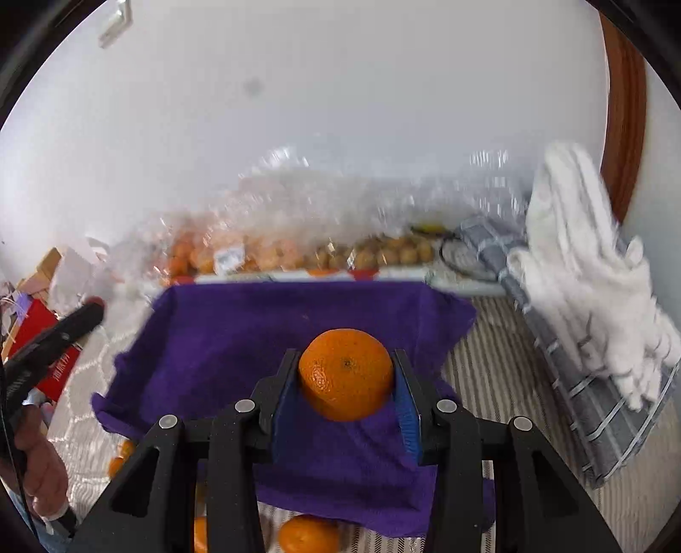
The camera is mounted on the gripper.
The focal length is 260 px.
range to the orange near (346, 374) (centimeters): 9.6
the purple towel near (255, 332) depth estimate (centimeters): 27.1
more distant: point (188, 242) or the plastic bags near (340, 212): point (188, 242)
